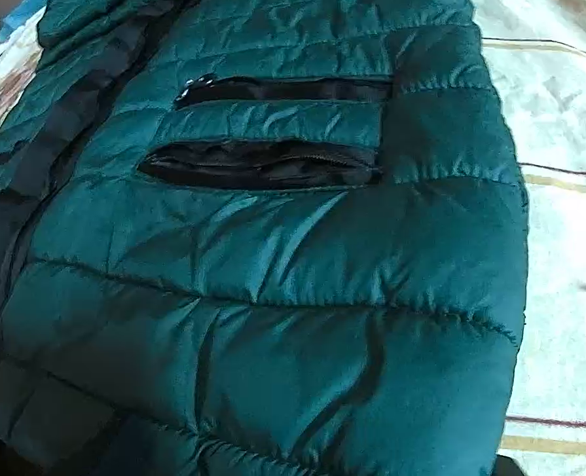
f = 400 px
line length the surface at (21, 100) to the surface at (420, 191): 44 cm
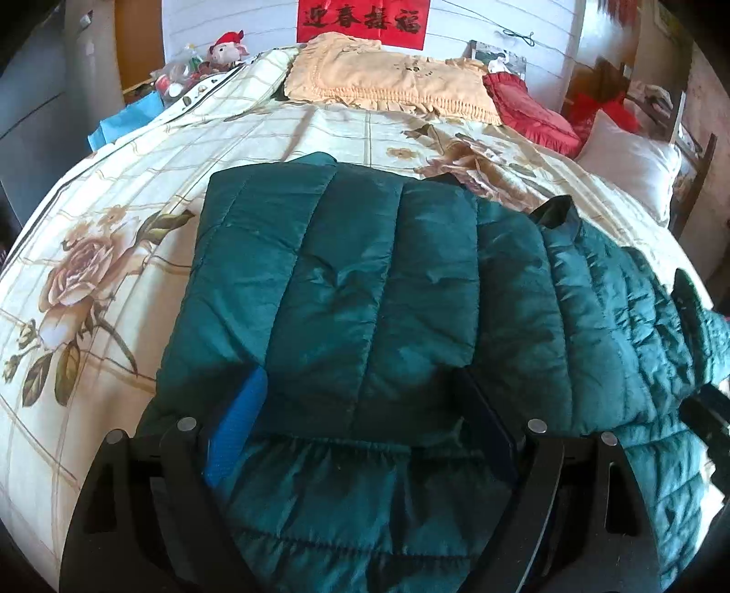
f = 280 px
line length the surface at (411, 330) to the surface at (416, 490): 7 cm
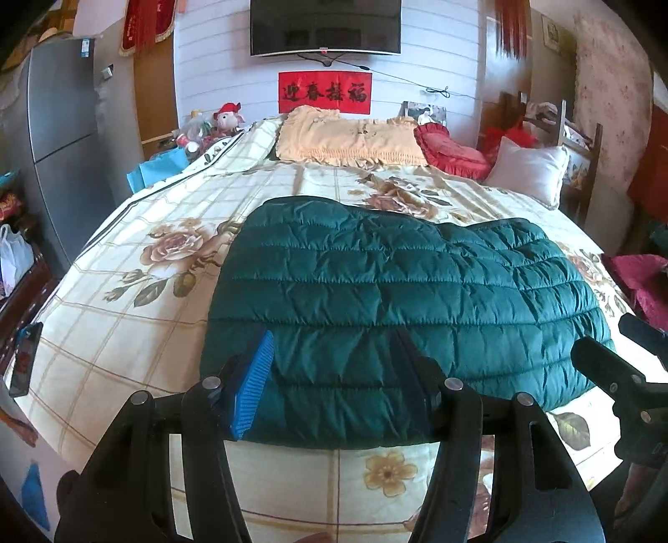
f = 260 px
line length the surface at (324, 455) to the surface at (377, 315): 13 cm
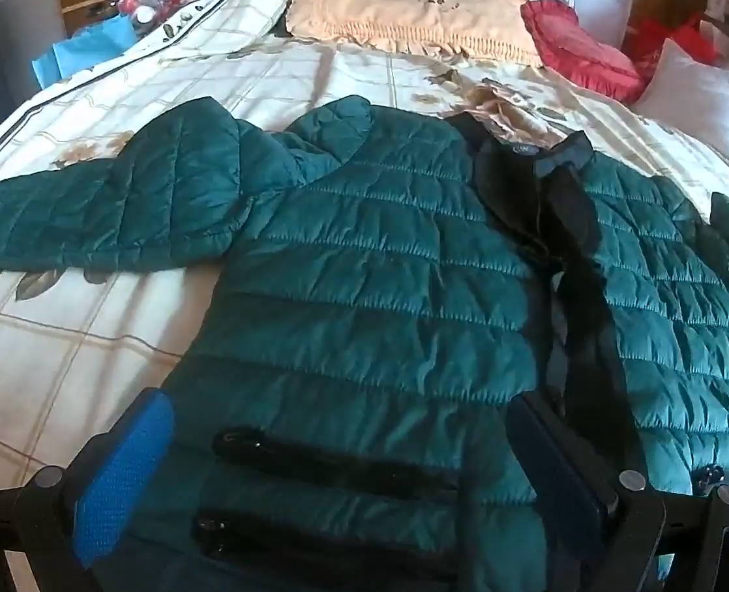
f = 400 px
line length the surface at (618, 62) to the surface at (534, 160): 86 cm
